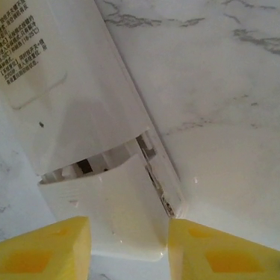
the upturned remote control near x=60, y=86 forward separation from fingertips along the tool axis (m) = 0.02
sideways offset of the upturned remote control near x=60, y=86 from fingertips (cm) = left 2
